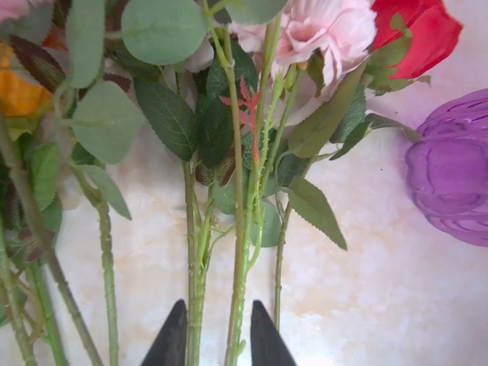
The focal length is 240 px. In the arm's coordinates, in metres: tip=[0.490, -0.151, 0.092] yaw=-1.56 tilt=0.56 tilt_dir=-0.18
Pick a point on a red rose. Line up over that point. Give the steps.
Red rose: pixel (436, 28)
Going straight down, the gripper lands at: (202, 266)
Offset right in the picture: about 0.147 m
Offset up in the picture: about 0.143 m
Picture right, in the arm's axes = (cos(yaw), sin(yaw)) = (cos(-1.56), sin(-1.56)) = (0.011, -1.000)
Picture up, in the arm's axes = (-sin(yaw), cos(yaw)) = (1.000, 0.011)
Move = offset right * picture right + offset up * picture up = 0.147 * (0.011, -1.000) + 0.143 * (1.000, 0.011) = (0.145, -0.145) m
Target = tip + move = (0.490, -0.151) + (0.145, -0.145) = (0.635, -0.296) m
Distance to move = sqrt(0.145^2 + (-0.145)^2) = 0.205 m
Lined up before moving (within 0.02 m)? 0.205 >= 0.02, so no
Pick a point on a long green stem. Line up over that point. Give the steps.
Long green stem: pixel (34, 272)
Going straight down, the gripper lands at: (202, 266)
Offset right in the picture: about -0.108 m
Offset up in the picture: about -0.001 m
Picture right, in the arm's axes = (cos(yaw), sin(yaw)) = (cos(-1.56), sin(-1.56)) = (0.011, -1.000)
Picture up, in the arm's axes = (-sin(yaw), cos(yaw)) = (1.000, 0.011)
Move = offset right * picture right + offset up * picture up = -0.108 * (0.011, -1.000) + (-0.001) * (1.000, 0.011) = (-0.002, 0.108) m
Target = tip + move = (0.490, -0.151) + (-0.002, 0.108) = (0.488, -0.043) m
Distance to move = sqrt((-0.002)^2 + 0.108^2) = 0.108 m
Lined up before moving (within 0.02 m)? 0.108 >= 0.02, so no
